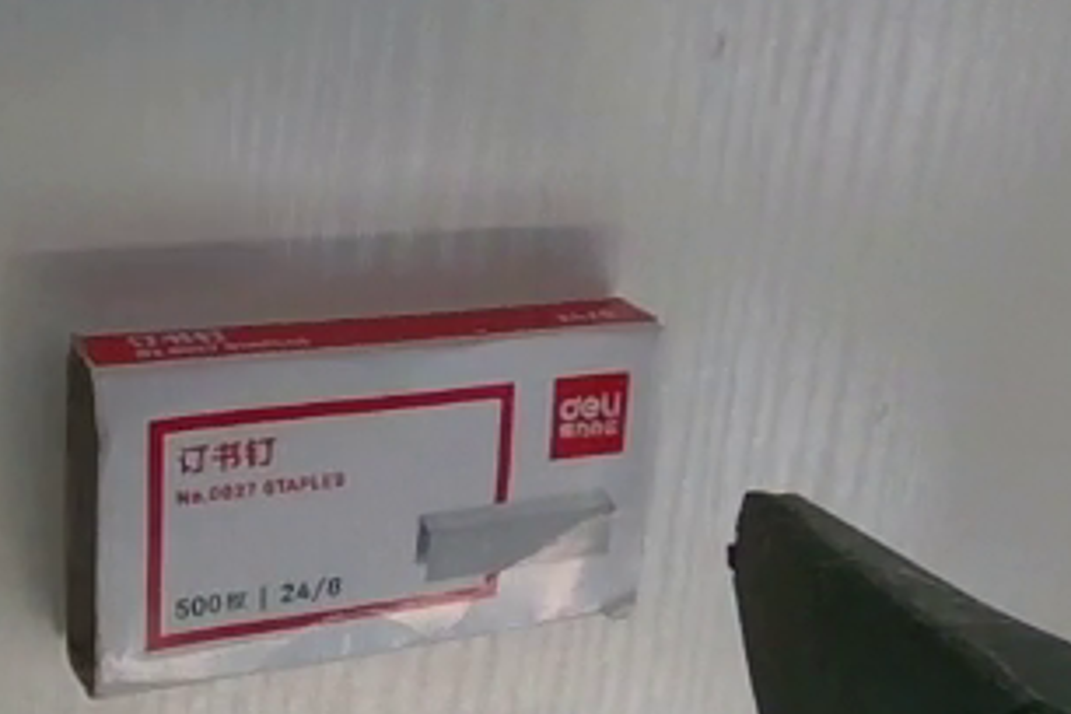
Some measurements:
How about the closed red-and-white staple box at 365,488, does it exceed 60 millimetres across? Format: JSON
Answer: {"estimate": false}
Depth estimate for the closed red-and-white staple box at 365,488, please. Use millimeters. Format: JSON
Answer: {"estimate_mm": 165}
